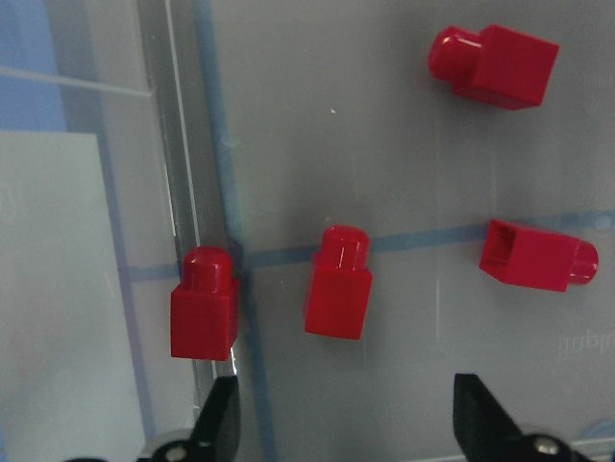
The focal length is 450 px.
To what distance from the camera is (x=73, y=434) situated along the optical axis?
160 millimetres

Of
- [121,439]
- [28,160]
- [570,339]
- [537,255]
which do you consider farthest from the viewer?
[570,339]

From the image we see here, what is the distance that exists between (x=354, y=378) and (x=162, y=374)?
12.0 centimetres

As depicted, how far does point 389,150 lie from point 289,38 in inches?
3.30

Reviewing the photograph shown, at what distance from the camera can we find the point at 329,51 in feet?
0.813

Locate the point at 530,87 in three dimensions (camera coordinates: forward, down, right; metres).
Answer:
(0.223, -0.073, 0.111)

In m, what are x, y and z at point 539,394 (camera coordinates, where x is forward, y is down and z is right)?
(0.294, 0.106, 0.152)

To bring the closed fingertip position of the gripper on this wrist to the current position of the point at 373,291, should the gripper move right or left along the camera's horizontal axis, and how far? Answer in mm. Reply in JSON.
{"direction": "right", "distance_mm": 27}

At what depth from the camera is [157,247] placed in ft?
0.865

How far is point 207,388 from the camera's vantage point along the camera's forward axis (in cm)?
28.1

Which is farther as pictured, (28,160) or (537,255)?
(537,255)

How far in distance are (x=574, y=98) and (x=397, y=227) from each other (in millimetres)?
126

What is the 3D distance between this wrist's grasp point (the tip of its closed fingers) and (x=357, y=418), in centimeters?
14.7

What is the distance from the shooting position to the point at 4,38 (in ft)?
0.777

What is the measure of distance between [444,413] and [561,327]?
9.4cm

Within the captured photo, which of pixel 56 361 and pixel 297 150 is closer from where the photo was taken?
pixel 56 361

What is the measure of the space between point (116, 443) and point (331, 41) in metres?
0.230

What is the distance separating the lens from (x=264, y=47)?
246 millimetres

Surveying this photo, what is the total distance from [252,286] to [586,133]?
21.9 centimetres

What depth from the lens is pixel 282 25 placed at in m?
0.244

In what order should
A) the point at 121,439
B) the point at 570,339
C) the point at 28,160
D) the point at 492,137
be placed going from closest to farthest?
the point at 28,160 → the point at 121,439 → the point at 492,137 → the point at 570,339

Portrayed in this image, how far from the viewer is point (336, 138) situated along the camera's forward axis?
10.11 inches

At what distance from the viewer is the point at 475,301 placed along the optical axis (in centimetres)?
28.0

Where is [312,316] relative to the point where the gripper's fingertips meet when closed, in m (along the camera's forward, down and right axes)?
(0.076, -0.013, -0.011)

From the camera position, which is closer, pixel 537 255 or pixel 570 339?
pixel 537 255

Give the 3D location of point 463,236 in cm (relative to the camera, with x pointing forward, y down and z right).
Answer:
(27.1, 0.2, 9.4)

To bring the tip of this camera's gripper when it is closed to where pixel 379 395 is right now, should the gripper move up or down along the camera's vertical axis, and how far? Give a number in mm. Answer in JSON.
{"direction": "down", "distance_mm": 48}
